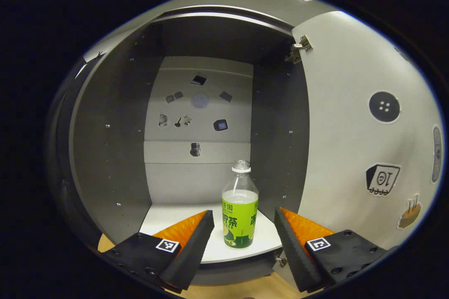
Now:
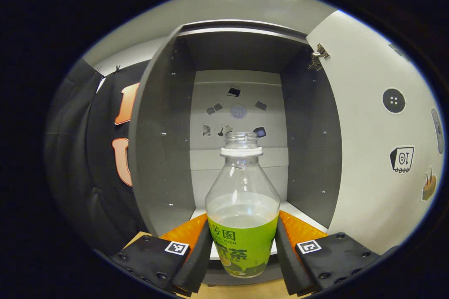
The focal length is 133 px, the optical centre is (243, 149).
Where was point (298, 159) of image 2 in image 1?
[259, 157]
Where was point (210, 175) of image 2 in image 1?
[165, 169]
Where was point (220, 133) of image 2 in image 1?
[177, 123]
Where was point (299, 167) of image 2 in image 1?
[259, 166]
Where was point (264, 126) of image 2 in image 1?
[226, 119]
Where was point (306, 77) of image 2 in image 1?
[281, 70]
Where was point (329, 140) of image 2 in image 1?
[295, 141]
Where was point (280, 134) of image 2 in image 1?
[243, 129]
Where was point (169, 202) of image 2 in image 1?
[116, 201]
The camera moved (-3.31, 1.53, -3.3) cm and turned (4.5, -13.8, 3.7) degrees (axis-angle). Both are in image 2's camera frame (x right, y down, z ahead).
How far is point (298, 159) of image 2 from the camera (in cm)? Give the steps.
Match in image 1: (259, 157)
Lens distortion: small
Corrected for the turn = (259, 157) rotated by (-4.5, 13.8, -3.7) degrees = (294, 166)
Shift in y = 166 - 159 = 7 px, too small to triangulate
Depth by eye ≈ 39.2 cm
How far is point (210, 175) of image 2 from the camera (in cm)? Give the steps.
Match in image 1: (165, 169)
Lens distortion: too large to triangulate
Depth by eye ≈ 42.1 cm
